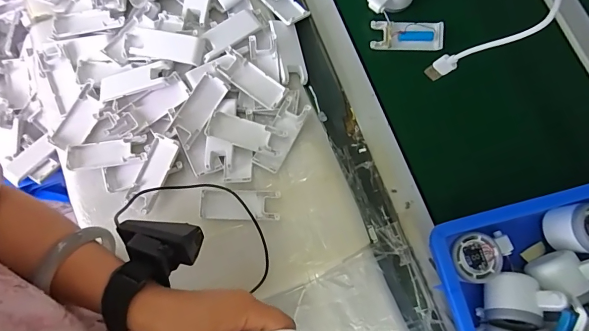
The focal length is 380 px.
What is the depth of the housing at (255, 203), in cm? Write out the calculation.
Endpoints: (200, 212), (279, 215)
True span ≈ 10.4 cm
Span in the image = √((279 − 200)² + (215 − 212)²) = 79 px
Distance = focal length × true span ÷ span in the image = 380 × 10.4 ÷ 79 = 50.0 cm
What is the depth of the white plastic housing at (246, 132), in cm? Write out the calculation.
Endpoints: (213, 114), (286, 136)
True span ≈ 10.3 cm
Span in the image = √((286 − 213)² + (136 − 114)²) = 76 px
Distance = focal length × true span ÷ span in the image = 380 × 10.3 ÷ 76 = 51.5 cm
